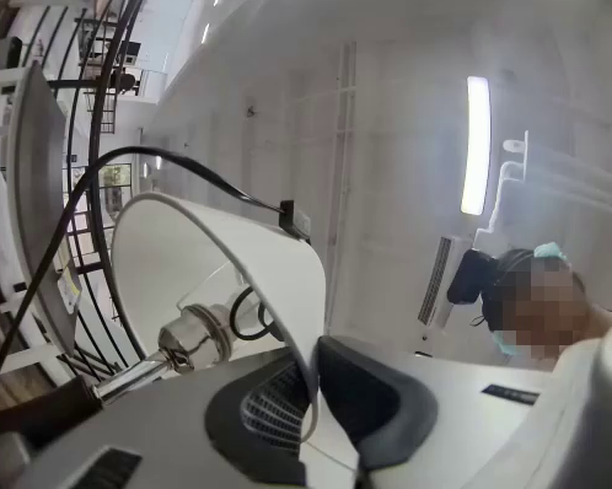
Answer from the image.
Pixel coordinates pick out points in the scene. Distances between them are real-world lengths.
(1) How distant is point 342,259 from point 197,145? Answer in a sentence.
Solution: Between point 197,145 and point 342,259, the distance is 4.81 m.
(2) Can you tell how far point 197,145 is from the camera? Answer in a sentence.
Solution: The distance from the camera to point 197,145 is 4.26 m.
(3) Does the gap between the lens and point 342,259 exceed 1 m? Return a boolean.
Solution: true
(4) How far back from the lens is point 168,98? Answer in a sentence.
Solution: The distance from the camera to point 168,98 is 3.95 m.
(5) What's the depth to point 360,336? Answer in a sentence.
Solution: In this image, the depth of point 360,336 is roughly 2.70 m.
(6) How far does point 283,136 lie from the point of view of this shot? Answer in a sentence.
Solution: The camera depth at point 283,136 is 2.82 m.
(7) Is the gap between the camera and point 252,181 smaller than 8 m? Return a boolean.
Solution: true
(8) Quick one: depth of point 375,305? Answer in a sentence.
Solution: The camera sees point 375,305 at a depth of 2.46 m.
